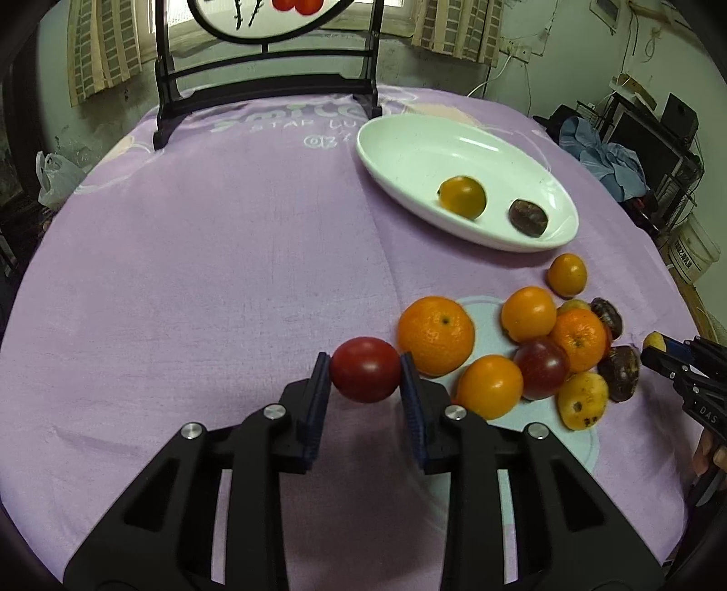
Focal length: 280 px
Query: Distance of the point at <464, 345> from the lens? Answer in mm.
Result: Approximately 138 millimeters.
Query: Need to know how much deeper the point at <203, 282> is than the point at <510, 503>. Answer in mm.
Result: 69 millimeters, approximately.
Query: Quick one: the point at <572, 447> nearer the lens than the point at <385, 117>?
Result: yes
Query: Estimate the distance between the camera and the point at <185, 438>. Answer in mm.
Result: 60 millimeters, roughly.
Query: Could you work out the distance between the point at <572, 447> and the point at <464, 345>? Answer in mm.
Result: Straight line: 115 millimeters.
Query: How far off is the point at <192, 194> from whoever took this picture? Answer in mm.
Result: Somewhere near 222 millimeters.
